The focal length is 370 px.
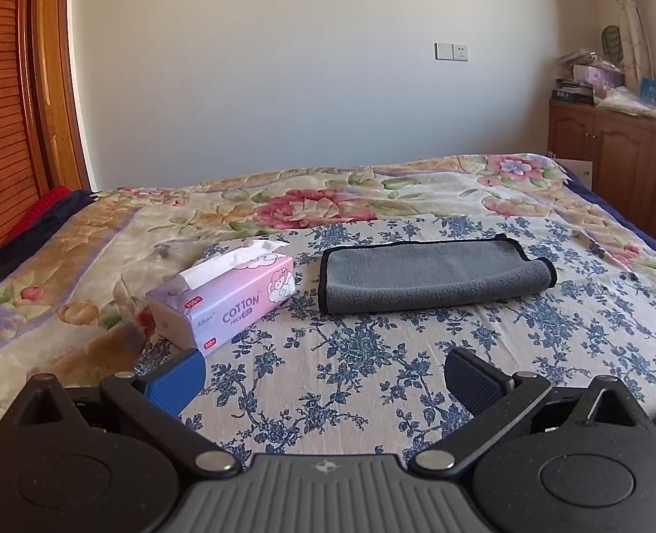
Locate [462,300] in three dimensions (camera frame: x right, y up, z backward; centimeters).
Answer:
(15.3, -3.9, -40.4)

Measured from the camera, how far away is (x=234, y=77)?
60.65 inches

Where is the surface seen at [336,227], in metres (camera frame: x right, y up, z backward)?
(0.015, 0.068, -0.650)

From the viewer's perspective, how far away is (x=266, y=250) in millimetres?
409

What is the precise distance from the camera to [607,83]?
4.068 ft

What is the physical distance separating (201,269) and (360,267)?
0.226m

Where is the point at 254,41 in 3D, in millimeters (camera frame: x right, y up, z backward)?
(-335, 1031, -1466)

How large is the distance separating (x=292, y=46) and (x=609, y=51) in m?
1.734

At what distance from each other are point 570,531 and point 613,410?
55 millimetres

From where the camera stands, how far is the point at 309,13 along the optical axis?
1414 millimetres

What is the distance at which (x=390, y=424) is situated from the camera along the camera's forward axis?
27.2cm

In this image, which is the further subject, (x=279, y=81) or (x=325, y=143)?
(x=325, y=143)

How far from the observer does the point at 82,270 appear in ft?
1.841

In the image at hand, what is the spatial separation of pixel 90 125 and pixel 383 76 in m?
1.510

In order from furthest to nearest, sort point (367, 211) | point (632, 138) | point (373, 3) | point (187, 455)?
1. point (373, 3)
2. point (632, 138)
3. point (367, 211)
4. point (187, 455)

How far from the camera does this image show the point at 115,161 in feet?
5.500

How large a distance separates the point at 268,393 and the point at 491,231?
482mm

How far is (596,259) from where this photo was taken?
0.485 metres

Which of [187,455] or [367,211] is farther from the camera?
[367,211]

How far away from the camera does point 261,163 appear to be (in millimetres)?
1740

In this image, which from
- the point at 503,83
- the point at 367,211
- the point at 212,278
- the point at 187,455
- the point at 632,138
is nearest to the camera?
the point at 187,455

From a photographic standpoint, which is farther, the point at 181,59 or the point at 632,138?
the point at 181,59

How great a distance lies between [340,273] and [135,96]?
1.658 metres
